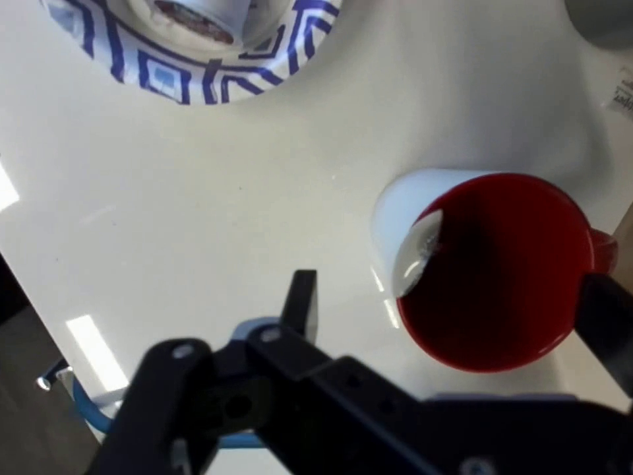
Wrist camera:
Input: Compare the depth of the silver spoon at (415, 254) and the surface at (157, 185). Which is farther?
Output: the surface at (157, 185)
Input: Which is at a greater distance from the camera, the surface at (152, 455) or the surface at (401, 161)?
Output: the surface at (401, 161)
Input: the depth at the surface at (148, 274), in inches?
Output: about 12.0 inches
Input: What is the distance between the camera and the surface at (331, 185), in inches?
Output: about 11.8 inches
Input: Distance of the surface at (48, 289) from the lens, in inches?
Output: about 11.9 inches
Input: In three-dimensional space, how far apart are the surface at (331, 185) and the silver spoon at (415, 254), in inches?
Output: about 4.8 inches
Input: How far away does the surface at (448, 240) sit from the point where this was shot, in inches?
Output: about 12.1 inches
